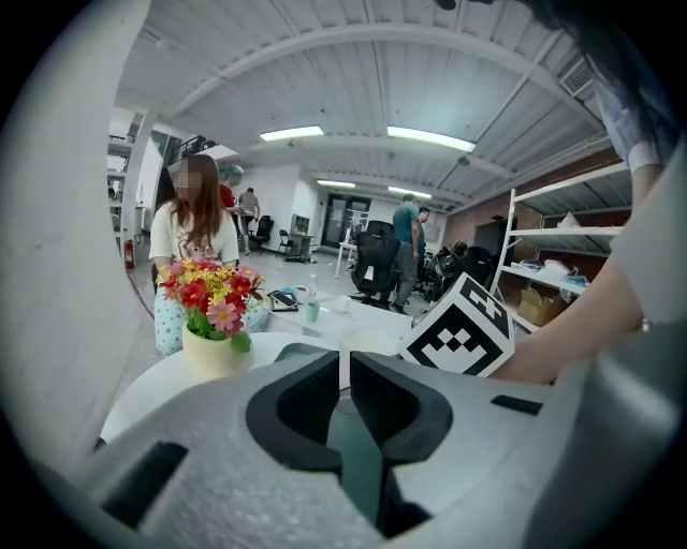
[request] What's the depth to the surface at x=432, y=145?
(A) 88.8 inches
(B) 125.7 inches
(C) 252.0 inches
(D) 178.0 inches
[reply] (A)
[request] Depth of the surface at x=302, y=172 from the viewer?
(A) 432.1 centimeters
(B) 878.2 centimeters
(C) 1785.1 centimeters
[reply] (A)
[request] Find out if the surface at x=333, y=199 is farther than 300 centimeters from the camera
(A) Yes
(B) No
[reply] (A)
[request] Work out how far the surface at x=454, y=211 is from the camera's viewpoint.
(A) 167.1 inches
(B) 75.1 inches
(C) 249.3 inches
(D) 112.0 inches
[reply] (A)
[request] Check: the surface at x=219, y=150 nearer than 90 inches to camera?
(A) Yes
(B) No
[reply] (B)
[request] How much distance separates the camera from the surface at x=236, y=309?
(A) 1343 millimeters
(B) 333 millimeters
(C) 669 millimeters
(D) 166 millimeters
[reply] (D)
